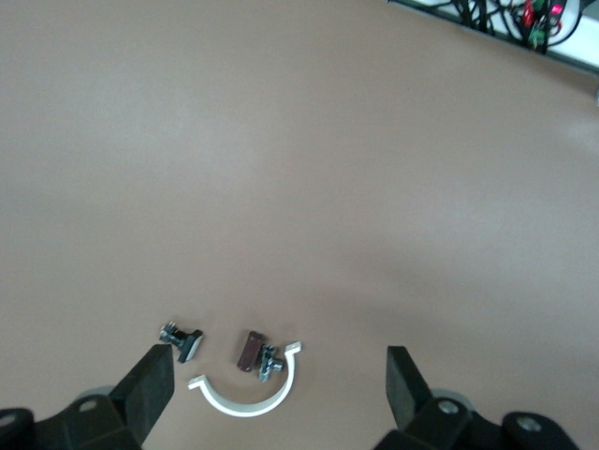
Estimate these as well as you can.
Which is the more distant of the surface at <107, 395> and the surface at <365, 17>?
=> the surface at <365, 17>
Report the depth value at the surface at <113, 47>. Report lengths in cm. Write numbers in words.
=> fifty-seven centimetres
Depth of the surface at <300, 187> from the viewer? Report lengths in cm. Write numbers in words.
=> sixty centimetres
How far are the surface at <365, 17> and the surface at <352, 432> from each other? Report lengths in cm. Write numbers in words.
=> seventy centimetres
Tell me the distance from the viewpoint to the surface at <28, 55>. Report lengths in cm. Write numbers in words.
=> fifty-six centimetres
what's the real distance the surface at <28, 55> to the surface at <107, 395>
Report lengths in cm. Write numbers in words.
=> sixty-six centimetres
